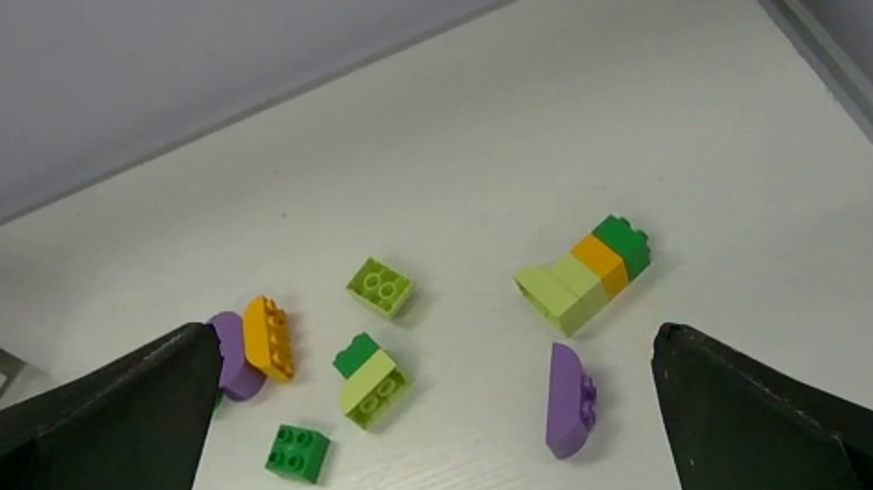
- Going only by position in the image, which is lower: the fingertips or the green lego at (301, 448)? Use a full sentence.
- In the image, the green lego at (301, 448) appears lower than the fingertips.
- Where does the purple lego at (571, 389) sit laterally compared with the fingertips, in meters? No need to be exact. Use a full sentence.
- The side offset from the fingertips to the purple lego at (571, 389) works out to 0.08 meters to the right.
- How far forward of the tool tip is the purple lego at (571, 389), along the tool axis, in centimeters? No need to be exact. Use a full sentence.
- The axial distance from the jaws to the purple lego at (571, 389) is 13 centimeters.
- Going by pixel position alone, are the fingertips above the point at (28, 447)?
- Yes.
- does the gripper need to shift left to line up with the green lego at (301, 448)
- yes
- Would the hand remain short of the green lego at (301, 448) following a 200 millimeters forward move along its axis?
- no
